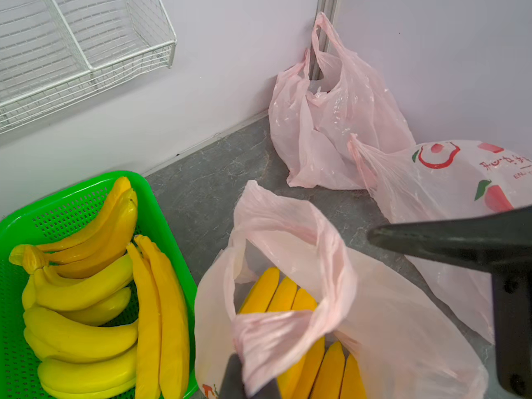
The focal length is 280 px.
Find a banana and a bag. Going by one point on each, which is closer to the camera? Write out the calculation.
Banana: pixel (74, 297), depth ≈ 38.8 cm
Bag: pixel (349, 108), depth ≈ 64.0 cm
Compare the depths: 38.8 < 64.0
Closer to the camera: banana
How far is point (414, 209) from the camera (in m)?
0.46
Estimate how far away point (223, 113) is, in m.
0.69
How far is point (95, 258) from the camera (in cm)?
46.8
